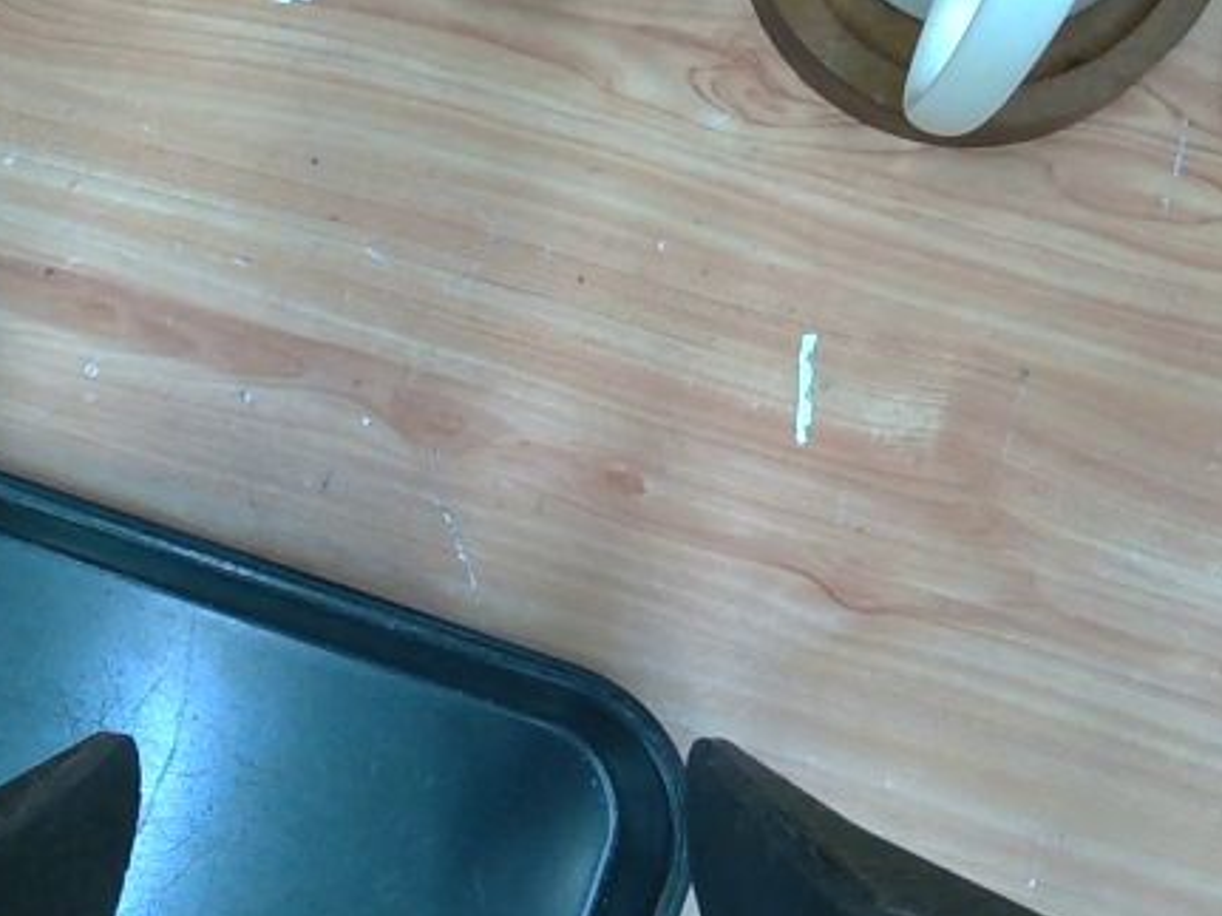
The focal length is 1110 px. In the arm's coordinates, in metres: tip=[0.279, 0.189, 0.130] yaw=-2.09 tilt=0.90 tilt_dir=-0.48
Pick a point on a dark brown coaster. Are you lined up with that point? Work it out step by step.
Dark brown coaster: pixel (843, 35)
Going straight down, the gripper lands at: (452, 723)
Offset right in the picture ~ 0.091 m
Offset up in the picture ~ 0.158 m
Picture right, in the arm's axes = (cos(yaw), sin(yaw)) = (cos(-2.09), sin(-2.09)) = (-0.496, -0.868)
Picture up, in the arm's axes = (-sin(yaw), cos(yaw)) = (0.868, -0.496)
Move = offset right * picture right + offset up * picture up = 0.091 * (-0.496, -0.868) + 0.158 * (0.868, -0.496) = (0.092, -0.157) m
Target = tip + move = (0.279, 0.189) + (0.092, -0.157) = (0.371, 0.032) m
Length of the move = sqrt(0.092**2 + (-0.157)**2) = 0.182 m
Lined up (within 0.02 m)? 0.182 >= 0.02, so no
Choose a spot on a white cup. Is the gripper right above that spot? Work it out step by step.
White cup: pixel (993, 7)
Going straight down, the gripper lands at: (452, 723)
Offset right in the picture ~ 0.096 m
Offset up in the picture ~ 0.125 m
Picture right, in the arm's axes = (cos(yaw), sin(yaw)) = (cos(-2.09), sin(-2.09)) = (-0.496, -0.868)
Picture up, in the arm's axes = (-sin(yaw), cos(yaw)) = (0.868, -0.496)
Move = offset right * picture right + offset up * picture up = 0.096 * (-0.496, -0.868) + 0.125 * (0.868, -0.496) = (0.061, -0.145) m
Target = tip + move = (0.279, 0.189) + (0.061, -0.145) = (0.340, 0.044) m
Length of the move = sqrt(0.061**2 + (-0.145)**2) = 0.157 m
Lined up (within 0.02 m)? 0.157 >= 0.02, so no
